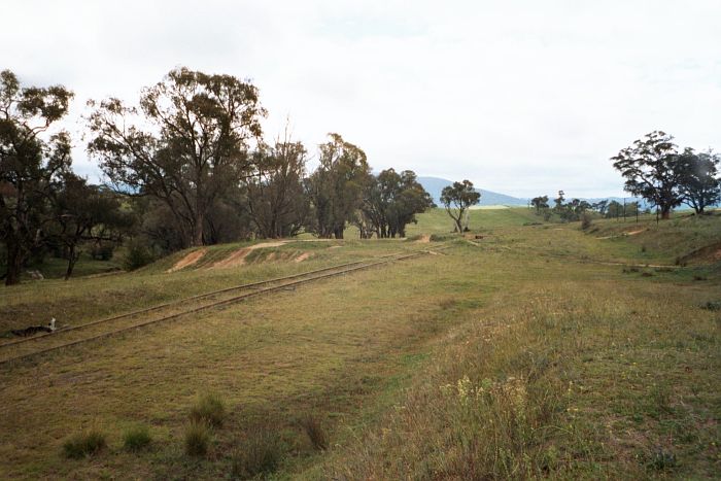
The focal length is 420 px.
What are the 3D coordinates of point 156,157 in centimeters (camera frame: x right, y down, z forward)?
(-2030, -829, 4212)

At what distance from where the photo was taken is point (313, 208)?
235ft

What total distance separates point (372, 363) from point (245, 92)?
38206mm

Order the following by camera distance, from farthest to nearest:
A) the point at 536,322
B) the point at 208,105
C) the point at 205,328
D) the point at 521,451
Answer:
1. the point at 208,105
2. the point at 205,328
3. the point at 536,322
4. the point at 521,451

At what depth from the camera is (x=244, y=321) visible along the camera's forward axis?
531 inches

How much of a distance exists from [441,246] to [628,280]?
18794mm

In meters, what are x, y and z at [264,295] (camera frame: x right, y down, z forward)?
(-3.94, 2.23, 17.34)

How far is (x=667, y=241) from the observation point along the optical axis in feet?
115

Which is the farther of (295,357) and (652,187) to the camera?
(652,187)

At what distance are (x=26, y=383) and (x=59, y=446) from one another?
9.96 ft

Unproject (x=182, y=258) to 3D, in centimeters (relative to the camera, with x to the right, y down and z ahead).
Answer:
(-1410, 139, 3366)

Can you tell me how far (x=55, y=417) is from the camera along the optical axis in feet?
23.2

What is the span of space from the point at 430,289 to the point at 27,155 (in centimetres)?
3480

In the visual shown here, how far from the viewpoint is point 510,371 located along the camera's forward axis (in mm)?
6820

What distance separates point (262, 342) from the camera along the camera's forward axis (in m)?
11.6

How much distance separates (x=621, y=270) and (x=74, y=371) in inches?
1053

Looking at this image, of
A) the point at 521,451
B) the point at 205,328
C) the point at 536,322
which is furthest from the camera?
the point at 205,328

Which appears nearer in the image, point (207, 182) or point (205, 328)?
point (205, 328)

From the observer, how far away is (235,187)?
5347 centimetres

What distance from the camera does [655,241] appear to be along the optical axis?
120 feet

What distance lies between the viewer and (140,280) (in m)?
19.8

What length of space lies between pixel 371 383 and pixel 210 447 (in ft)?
12.4

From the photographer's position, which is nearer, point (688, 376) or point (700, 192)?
point (688, 376)
